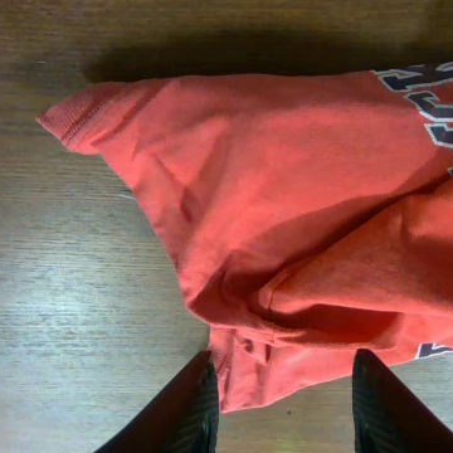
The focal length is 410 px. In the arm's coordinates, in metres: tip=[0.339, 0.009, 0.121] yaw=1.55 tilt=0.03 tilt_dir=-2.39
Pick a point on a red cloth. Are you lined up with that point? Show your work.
Red cloth: at (344, 249)
Going straight down, the gripper lands at: (290, 211)
Offset right in the picture: about 0.024 m
Offset up in the picture: about -0.013 m
Picture right, in the arm's axes = (cos(yaw), sin(yaw)) = (cos(1.55), sin(1.55)) = (0.021, 1.000)
Picture up, in the arm's axes = (-sin(yaw), cos(yaw)) = (-1.000, 0.021)
Move = offset right * picture right + offset up * picture up = 0.024 * (0.021, 1.000) + (-0.013) * (-1.000, 0.021) = (0.014, 0.024) m
New position = tip + move = (0.339, 0.009) + (0.014, 0.024) = (0.353, 0.033) m
Distance to move = sqrt(0.014^2 + 0.024^2) = 0.028 m
Lined up (within 0.02 m)? 0.028 >= 0.02, so no
